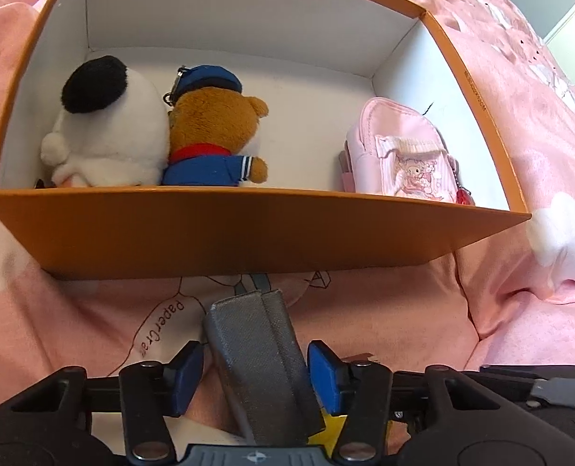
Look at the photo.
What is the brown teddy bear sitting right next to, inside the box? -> A white plush with a black patch
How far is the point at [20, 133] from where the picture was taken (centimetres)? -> 11.1
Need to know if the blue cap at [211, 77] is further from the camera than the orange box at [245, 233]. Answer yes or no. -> Yes
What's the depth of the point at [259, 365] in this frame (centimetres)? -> 14.2
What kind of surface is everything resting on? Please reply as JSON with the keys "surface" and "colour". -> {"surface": "fabric", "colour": "pink"}
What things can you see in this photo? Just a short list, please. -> Box, two plush toys, small pink bag, dark grey object, something yellow, pink fabric, black gripper
